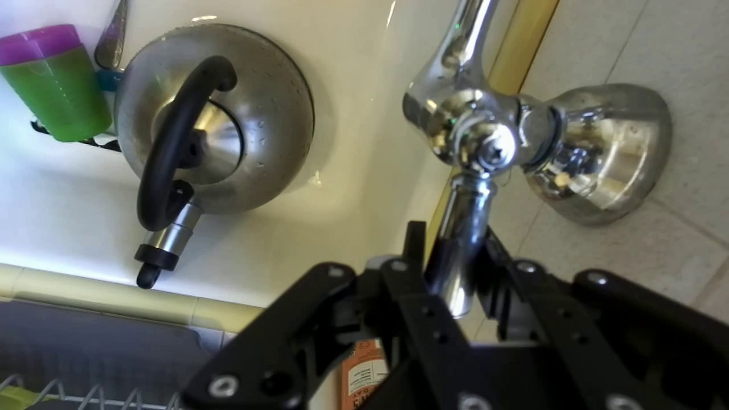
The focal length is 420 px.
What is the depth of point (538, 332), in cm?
9.3
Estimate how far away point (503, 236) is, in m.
0.290
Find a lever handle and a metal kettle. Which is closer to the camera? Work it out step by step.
Lever handle: pixel (166, 192), depth ≈ 27.8 cm
Metal kettle: pixel (229, 121), depth ≈ 34.7 cm
Compare the depths: 27.8 < 34.7
Answer: lever handle
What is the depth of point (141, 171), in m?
0.386
